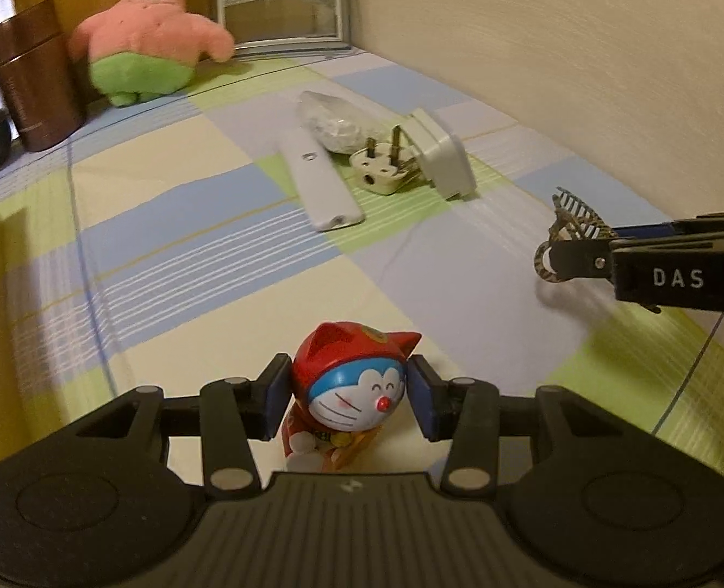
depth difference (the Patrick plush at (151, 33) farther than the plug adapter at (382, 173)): 68 mm
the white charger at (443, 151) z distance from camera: 268 mm
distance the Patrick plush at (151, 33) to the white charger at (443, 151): 393 mm
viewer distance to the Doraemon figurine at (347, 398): 133 mm
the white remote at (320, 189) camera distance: 303 mm
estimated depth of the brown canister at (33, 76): 319 mm
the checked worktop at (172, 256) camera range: 268 mm
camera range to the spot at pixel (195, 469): 175 mm
